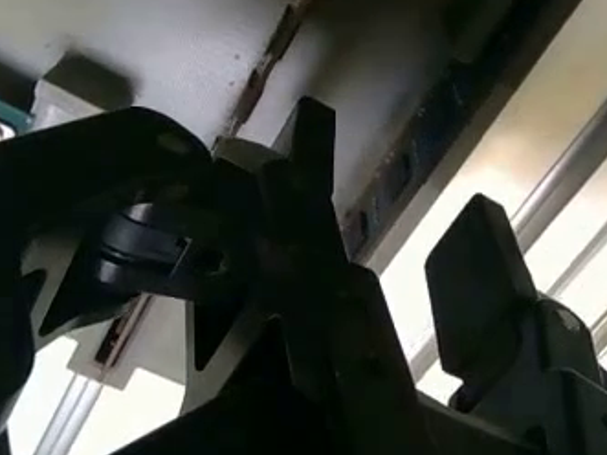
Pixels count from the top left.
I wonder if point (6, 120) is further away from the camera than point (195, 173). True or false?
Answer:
true
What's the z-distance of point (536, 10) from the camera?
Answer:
I'd estimate 12 cm.
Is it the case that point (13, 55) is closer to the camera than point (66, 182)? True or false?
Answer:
false
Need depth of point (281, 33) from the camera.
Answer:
It's about 15 cm away.
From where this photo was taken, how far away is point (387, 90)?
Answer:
It's 15 cm away.
